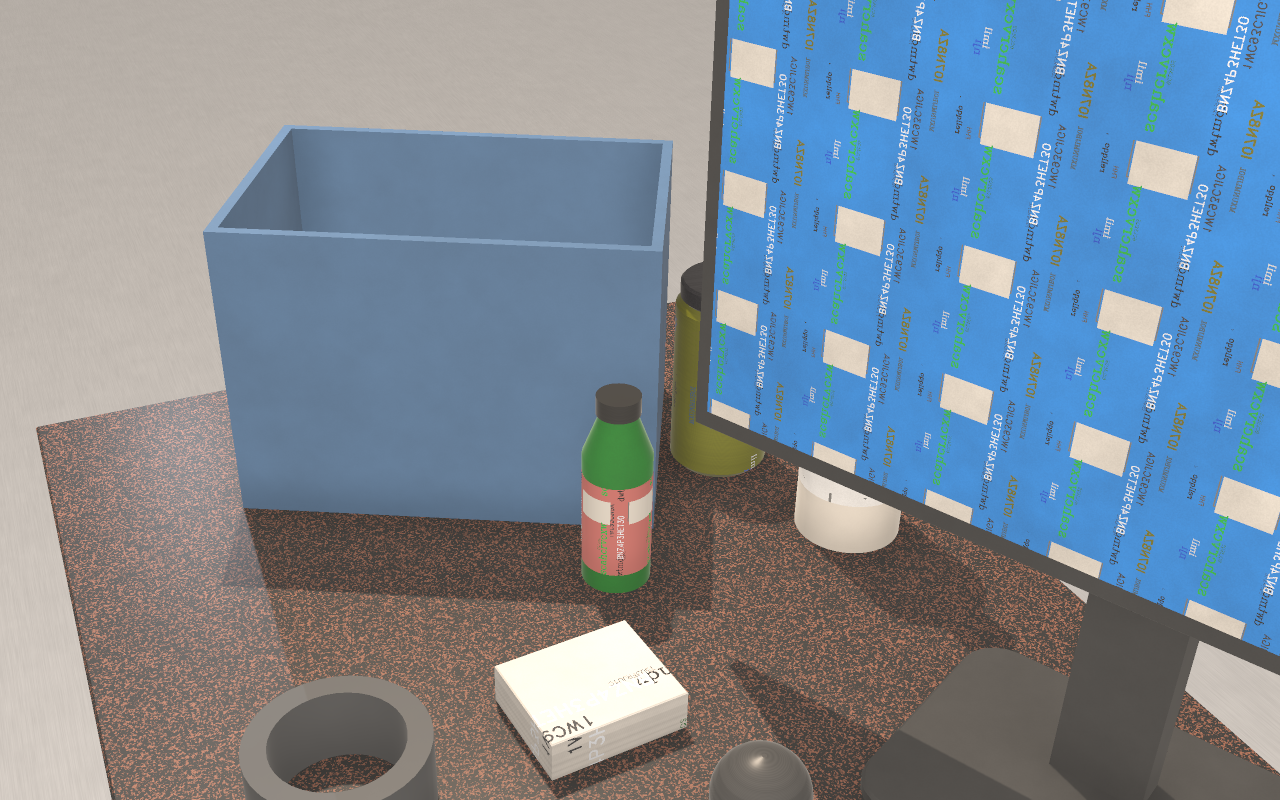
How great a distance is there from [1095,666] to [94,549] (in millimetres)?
668

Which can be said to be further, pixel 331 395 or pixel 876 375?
pixel 331 395

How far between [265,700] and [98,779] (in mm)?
1102

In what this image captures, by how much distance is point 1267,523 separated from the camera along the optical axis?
2.207ft

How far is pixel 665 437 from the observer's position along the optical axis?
3.743ft

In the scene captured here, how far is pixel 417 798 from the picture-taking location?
76.8 cm

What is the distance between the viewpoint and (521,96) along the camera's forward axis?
13.444ft

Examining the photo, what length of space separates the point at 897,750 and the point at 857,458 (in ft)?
0.57

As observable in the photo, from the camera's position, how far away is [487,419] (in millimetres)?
995

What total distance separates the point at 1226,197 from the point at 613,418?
0.41m

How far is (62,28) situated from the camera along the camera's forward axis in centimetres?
455.4

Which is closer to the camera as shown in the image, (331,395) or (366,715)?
(366,715)

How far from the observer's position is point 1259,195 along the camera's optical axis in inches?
24.22

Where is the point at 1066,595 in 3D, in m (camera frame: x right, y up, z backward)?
(0.292, -0.134, -0.979)

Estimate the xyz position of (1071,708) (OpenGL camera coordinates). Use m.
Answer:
(0.242, -0.173, -0.803)

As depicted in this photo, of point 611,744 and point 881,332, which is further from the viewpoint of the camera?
point 611,744

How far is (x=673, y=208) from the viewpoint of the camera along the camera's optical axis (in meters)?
3.43
